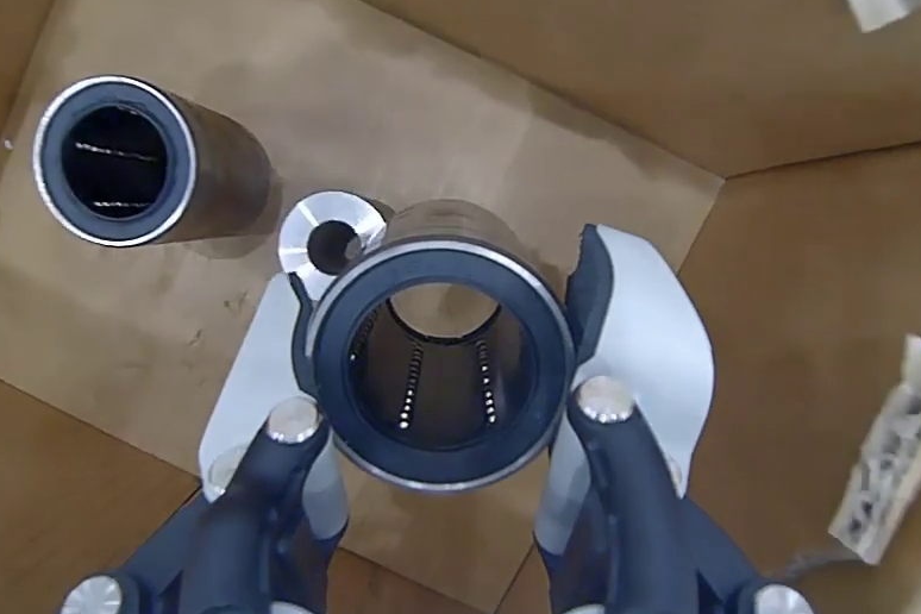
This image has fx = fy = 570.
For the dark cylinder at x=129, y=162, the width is 4.9 cm.
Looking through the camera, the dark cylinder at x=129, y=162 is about 19.9 cm away.
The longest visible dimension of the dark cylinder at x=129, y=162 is 7.8 cm.
